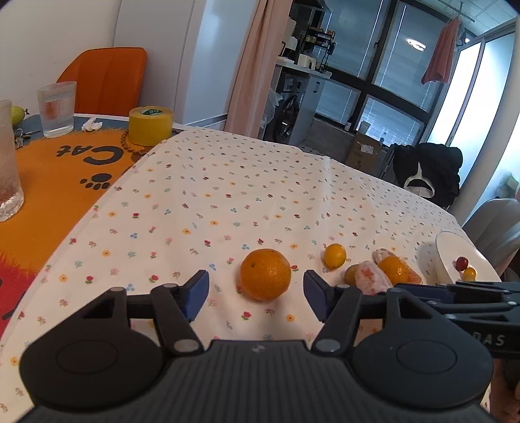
**Question:** I'm about to grab the orange seen at (264, 270). How wide is it? Use millimetres.
**Answer:** 40

**Question:** How far does the camera sit from the orange seen at (264, 270)? Use millimetres.
**Answer:** 178

**Question:** The orange seen at (264, 270) is how far from the dark red fruit seen at (461, 265)? Use millimetres.
**Answer:** 347

